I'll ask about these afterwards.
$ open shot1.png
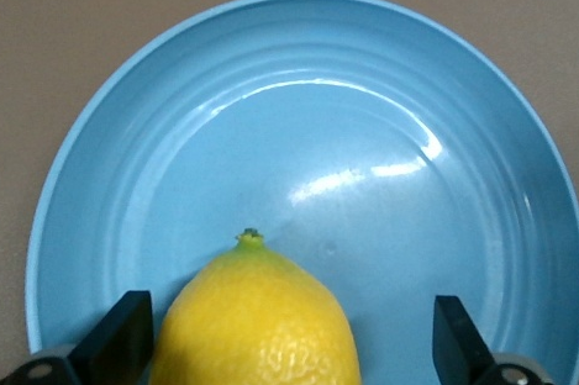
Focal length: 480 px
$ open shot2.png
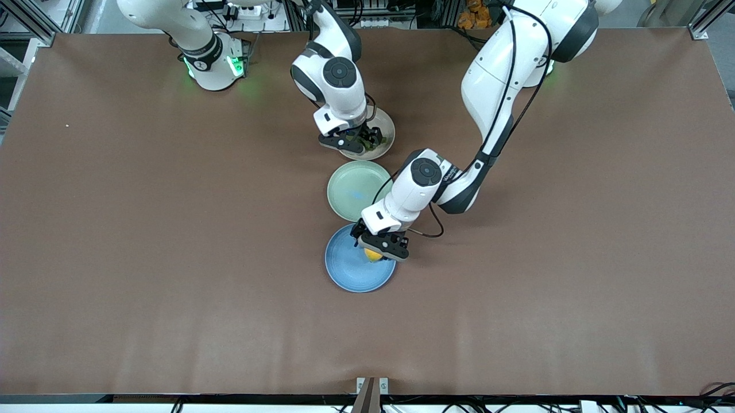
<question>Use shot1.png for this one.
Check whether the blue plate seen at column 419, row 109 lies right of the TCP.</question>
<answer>Yes</answer>
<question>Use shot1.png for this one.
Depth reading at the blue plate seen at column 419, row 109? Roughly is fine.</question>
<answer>200 mm</answer>
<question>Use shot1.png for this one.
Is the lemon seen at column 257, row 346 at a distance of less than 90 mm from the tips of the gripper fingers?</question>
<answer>Yes</answer>
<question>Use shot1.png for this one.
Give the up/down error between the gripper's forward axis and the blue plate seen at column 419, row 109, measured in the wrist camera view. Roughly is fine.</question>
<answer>Up by 71 mm</answer>
